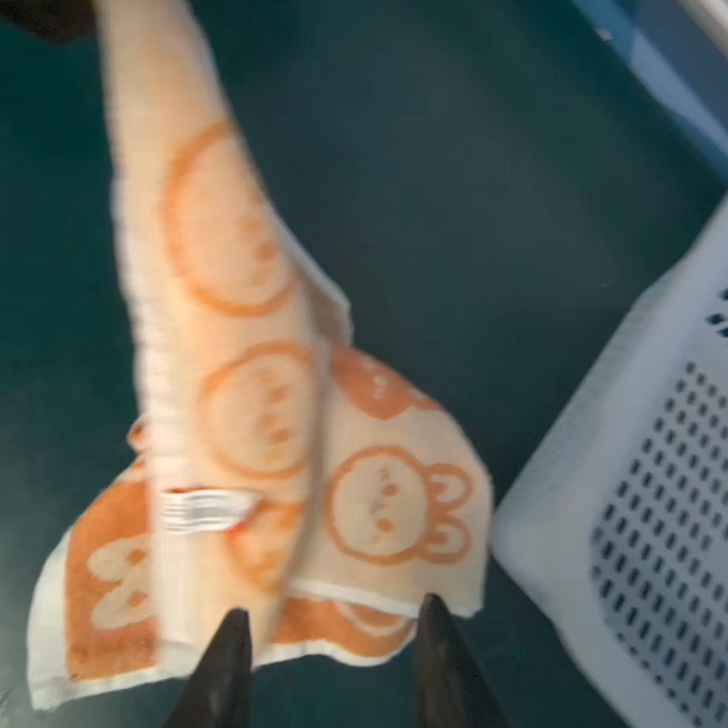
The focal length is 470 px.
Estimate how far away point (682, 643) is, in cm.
24.8
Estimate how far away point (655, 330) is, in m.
0.167
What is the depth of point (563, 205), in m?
0.301
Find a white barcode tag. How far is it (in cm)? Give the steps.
Position in the image: (197, 511)
Endpoints: (161, 513), (254, 508)
Size in pixels = √((254 - 161)² + (513 - 508)²) = 93 px
True size ≈ 3.0 cm
Depth = focal length × true size / size in pixels = 470 × 3.0 / 93 = 15.2 cm
